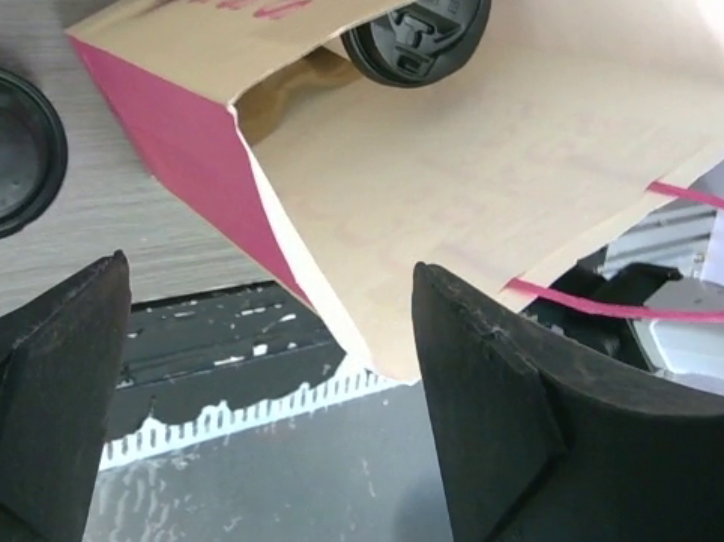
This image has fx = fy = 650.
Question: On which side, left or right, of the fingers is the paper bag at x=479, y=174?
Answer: Right!

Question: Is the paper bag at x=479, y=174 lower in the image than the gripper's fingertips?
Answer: No.

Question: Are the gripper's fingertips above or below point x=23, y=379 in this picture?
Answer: The gripper's fingertips appear above point x=23, y=379 in the picture.

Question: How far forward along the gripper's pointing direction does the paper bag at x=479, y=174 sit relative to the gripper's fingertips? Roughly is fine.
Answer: Still 0.14 metres.

